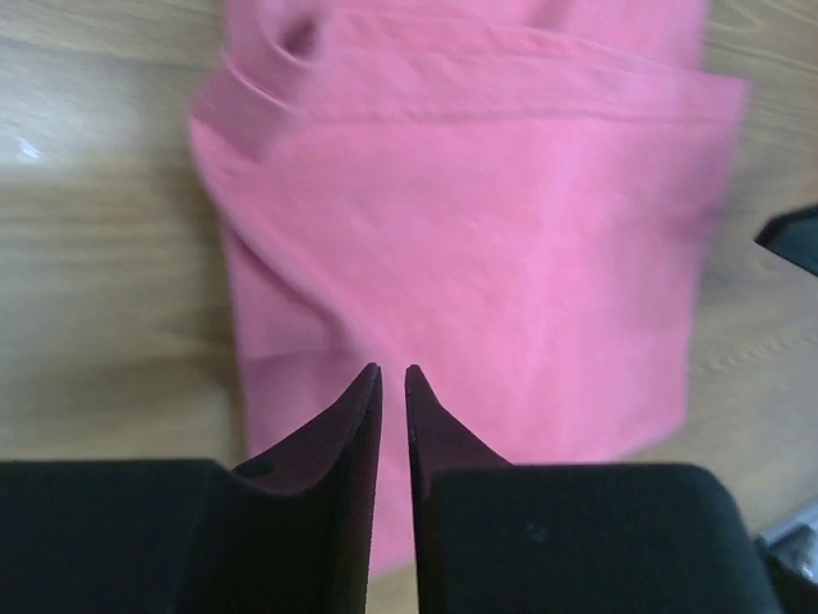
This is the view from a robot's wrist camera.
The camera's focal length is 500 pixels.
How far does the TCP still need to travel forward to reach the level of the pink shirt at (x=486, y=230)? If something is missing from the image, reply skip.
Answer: 6.7 centimeters
